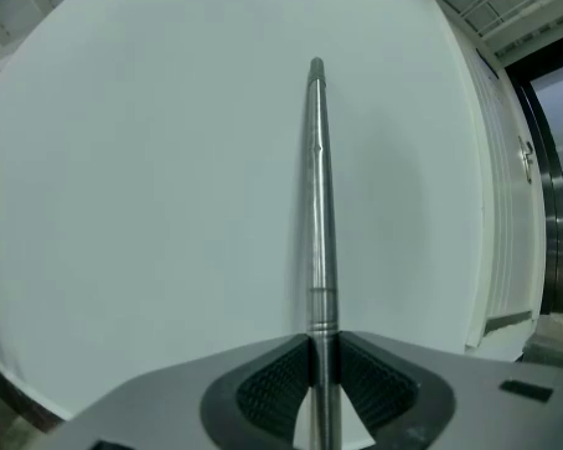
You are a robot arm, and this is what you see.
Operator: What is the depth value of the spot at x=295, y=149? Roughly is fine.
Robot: I'd say 22 centimeters.
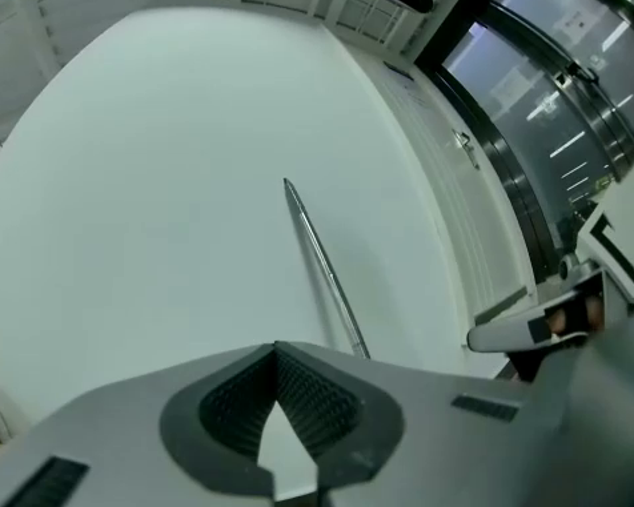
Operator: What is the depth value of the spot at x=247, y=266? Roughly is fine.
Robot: I'd say 32 centimeters.
